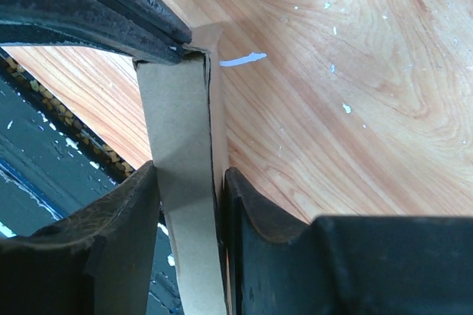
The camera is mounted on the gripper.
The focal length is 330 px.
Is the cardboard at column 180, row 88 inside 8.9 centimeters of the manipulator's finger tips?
Yes
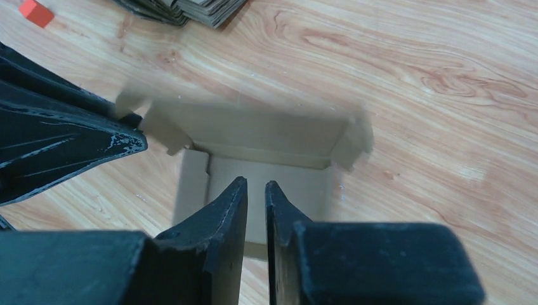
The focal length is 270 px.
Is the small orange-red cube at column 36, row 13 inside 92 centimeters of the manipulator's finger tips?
Yes
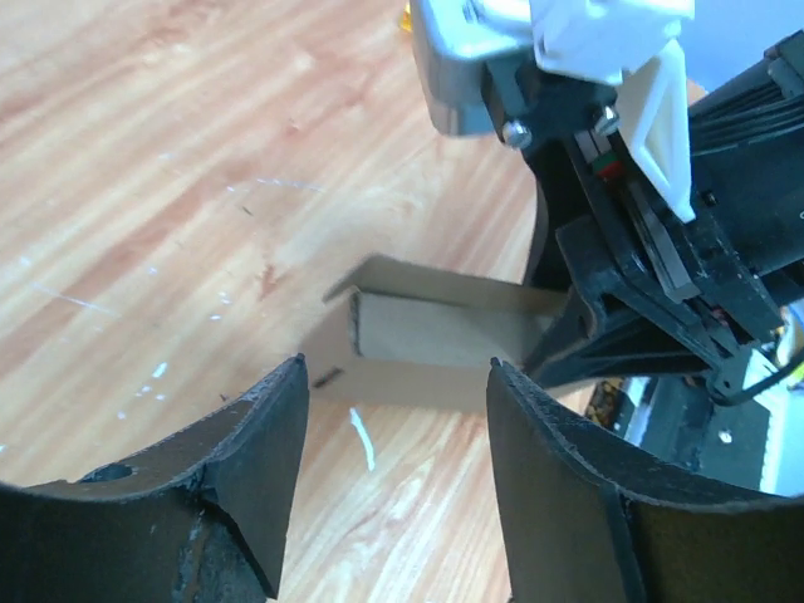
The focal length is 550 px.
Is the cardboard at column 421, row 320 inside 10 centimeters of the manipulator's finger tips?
Yes
